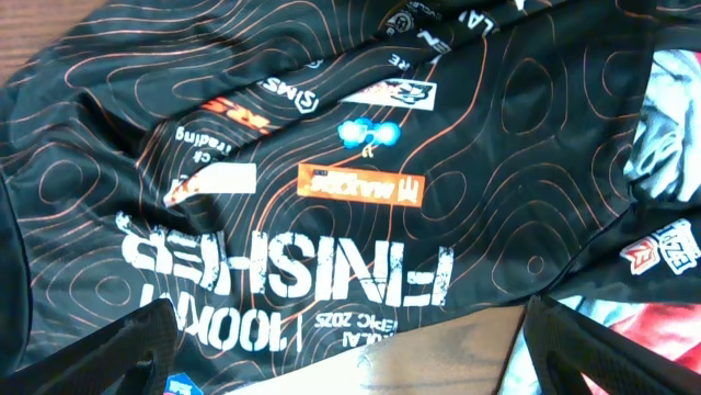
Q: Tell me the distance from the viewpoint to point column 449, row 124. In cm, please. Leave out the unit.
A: 28.4
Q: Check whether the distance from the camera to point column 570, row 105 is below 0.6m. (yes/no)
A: yes
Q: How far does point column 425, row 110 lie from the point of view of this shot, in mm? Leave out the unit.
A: 280
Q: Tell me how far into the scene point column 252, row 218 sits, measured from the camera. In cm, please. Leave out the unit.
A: 28.5
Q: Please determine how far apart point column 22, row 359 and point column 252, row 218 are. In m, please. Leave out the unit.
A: 0.219
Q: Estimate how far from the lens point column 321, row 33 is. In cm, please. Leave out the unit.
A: 26.9
